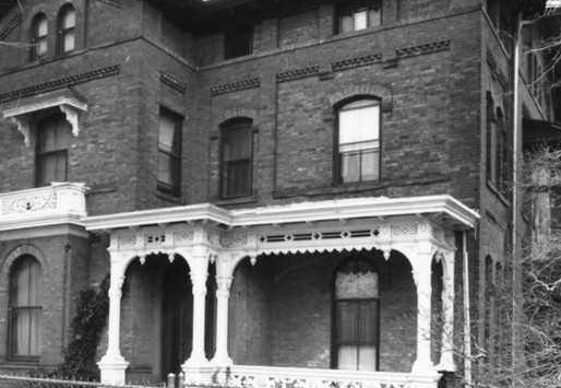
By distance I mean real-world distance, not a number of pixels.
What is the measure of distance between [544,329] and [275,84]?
937cm

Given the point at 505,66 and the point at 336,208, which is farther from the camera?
the point at 505,66

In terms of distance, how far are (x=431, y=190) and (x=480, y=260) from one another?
1.66 meters

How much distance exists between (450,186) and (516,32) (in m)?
5.41

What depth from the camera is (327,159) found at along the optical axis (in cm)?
1831

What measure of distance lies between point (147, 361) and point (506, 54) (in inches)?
427

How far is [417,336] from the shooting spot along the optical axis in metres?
16.2

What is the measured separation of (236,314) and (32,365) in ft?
16.2

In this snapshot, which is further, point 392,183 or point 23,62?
point 23,62

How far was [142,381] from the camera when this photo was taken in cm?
1810

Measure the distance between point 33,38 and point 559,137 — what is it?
43.0 ft

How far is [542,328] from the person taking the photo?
11.8 m

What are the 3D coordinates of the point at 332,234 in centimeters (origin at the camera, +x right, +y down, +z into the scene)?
(100, 78, 1645)

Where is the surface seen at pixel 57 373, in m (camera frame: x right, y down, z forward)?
(-4.74, 3.80, 17.83)

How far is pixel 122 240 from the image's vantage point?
17.9m

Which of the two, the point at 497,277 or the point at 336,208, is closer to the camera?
the point at 336,208

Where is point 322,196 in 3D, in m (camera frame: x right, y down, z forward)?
(0.90, 0.04, 18.18)

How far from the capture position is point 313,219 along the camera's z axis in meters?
16.3

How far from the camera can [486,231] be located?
17.3 meters

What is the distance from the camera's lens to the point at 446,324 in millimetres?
15250

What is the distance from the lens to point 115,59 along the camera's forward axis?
19.0m
